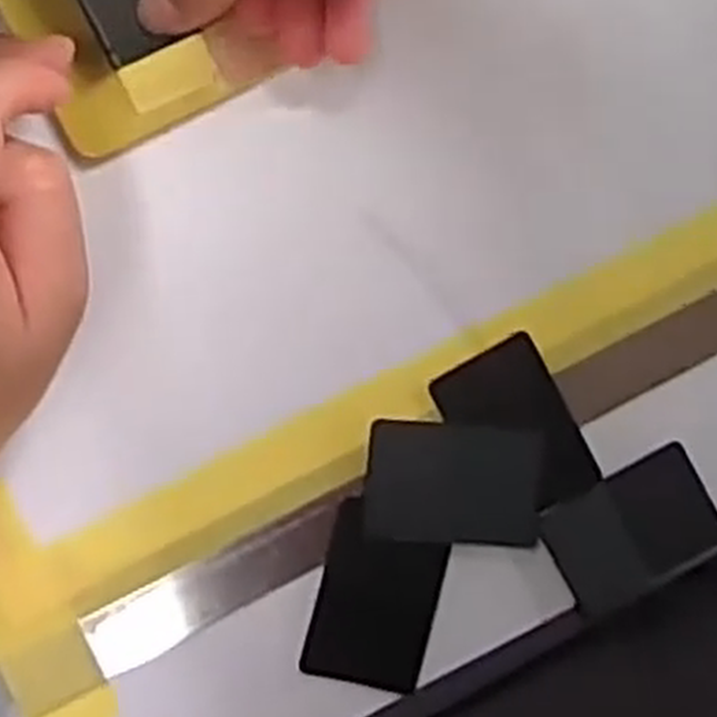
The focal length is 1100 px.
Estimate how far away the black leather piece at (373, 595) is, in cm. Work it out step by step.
Edge pixels: (362, 496), (317, 676)
Real size ≈ 5.4 cm
Apparent size = √((362 - 317)² + (676 - 496)²) = 186 px
Depth = focal length × real size / apparent size = 1100 × 5.4 / 186 = 31.9 cm
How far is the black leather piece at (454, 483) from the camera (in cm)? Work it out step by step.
Edge pixels: (364, 483), (540, 483)
Real size ≈ 5.2 cm
Apparent size = 540 - 364 = 176 px
Depth = focal length × real size / apparent size = 1100 × 5.2 / 176 = 32.5 cm
